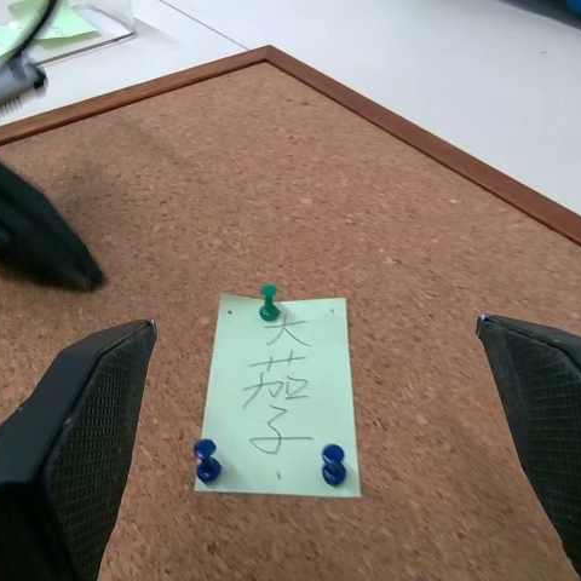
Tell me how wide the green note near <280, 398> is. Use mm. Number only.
49
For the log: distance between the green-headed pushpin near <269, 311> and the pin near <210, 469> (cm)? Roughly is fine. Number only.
6
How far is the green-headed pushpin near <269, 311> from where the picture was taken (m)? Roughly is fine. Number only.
0.18
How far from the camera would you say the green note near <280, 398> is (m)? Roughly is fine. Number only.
0.16
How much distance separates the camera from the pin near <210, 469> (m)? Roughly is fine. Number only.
0.14
